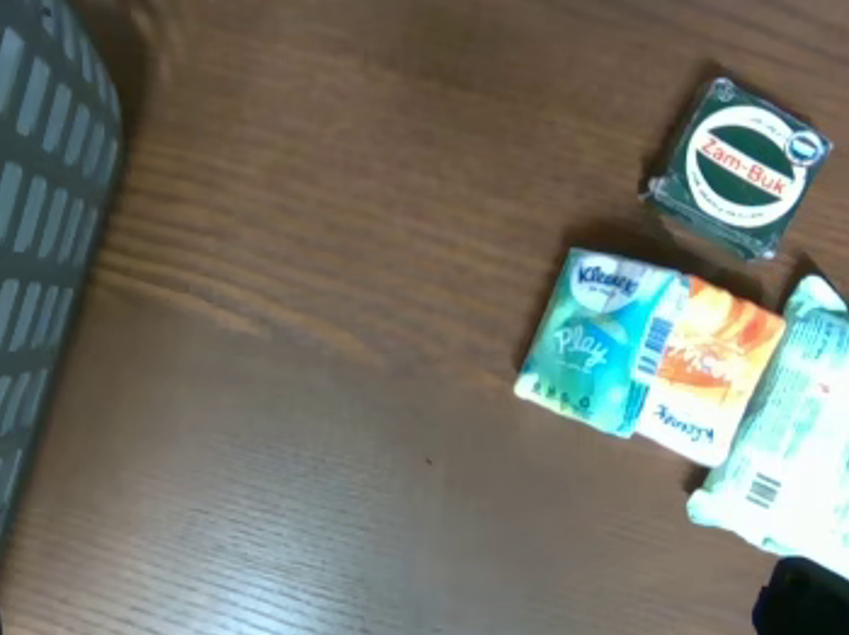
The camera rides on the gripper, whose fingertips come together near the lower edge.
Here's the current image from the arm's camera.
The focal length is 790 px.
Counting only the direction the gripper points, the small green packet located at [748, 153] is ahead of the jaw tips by 28.5 cm.
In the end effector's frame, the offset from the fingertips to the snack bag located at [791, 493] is 18.7 cm to the right, 14.7 cm down and 20.8 cm forward.
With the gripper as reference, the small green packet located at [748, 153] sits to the right.
